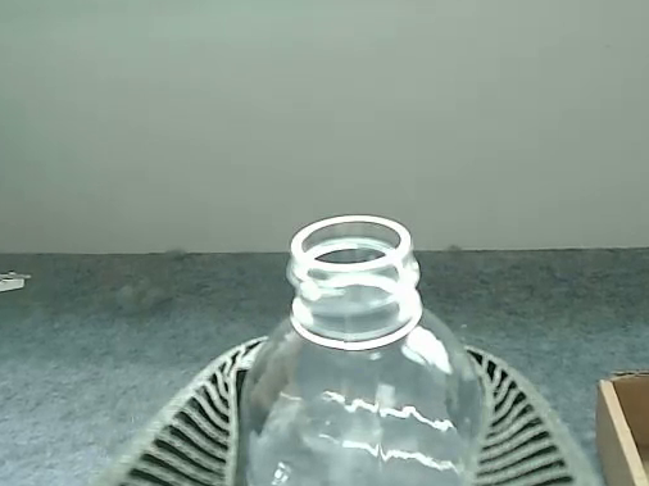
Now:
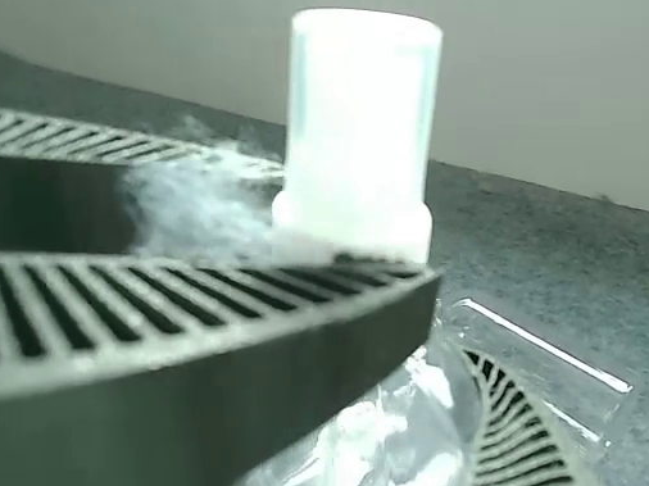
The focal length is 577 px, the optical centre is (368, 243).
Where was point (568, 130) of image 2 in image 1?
[405, 196]
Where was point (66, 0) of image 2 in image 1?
out of view
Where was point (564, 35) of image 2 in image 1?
[375, 118]
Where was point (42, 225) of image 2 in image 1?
out of view
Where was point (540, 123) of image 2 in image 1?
[379, 197]
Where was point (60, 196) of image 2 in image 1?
out of view
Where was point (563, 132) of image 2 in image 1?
[401, 200]
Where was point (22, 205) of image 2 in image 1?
out of view
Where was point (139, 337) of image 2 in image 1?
on the gripper
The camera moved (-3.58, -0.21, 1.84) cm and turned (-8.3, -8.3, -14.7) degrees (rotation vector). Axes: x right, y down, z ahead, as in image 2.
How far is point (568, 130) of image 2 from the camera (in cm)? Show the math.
Match in image 1: (405, 196)
Lens distortion: small
Corrected for the turn = (405, 196) rotated by (8.3, 8.3, 14.7) degrees = (514, 132)
Disparity in x = 514 - 568 = -54 px
Pixels from centre = 514 - 368 = 146 px
Depth = (focal length * move right - pixels from centre * move ahead) / disparity = (577 * (-3.58) - 146 * 1.84) / (-54) = (-2065.66 - 268.64) / (-54) = -2334.3 / (-54) = 43.2 cm
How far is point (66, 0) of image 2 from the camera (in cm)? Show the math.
Match in image 1: out of view, so can't triangulate
Estimated depth ≈ 56.7 cm
